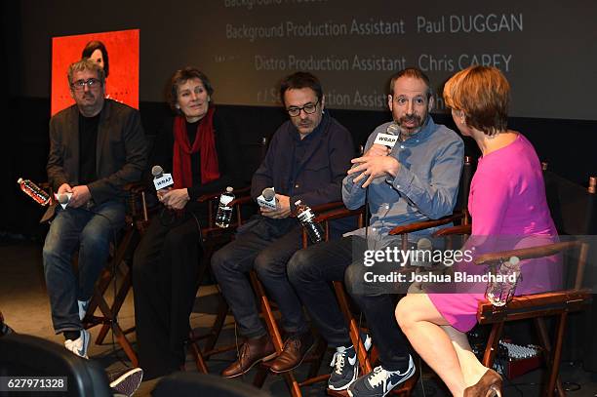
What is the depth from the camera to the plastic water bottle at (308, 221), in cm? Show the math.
Edge pixels: (296, 200), (321, 241)
Physical size across the line of sight ≈ 20.6 cm
Size in the image = √((321 − 296)² + (241 − 200)²) = 48 px
Focal length ≈ 950 px
Distance from the camera = focal length × physical size ÷ size in the image = 950 × 20.6 ÷ 48 = 407.7 cm
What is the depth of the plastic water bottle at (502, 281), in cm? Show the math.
Edge pixels: (511, 257), (500, 307)
Physical size across the line of sight ≈ 17.8 cm
Size in the image = √((511 − 500)² + (307 − 257)²) = 51 px
Distance from the camera = focal length × physical size ÷ size in the image = 950 × 17.8 ÷ 51 = 331.6 cm
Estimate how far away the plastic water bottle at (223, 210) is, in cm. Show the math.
Edge pixels: (227, 186), (222, 228)
Physical size across the line of sight ≈ 20.2 cm
Size in the image = √((227 − 222)² + (228 − 186)²) = 42 px
Distance from the camera = focal length × physical size ÷ size in the image = 950 × 20.2 ÷ 42 = 456.9 cm
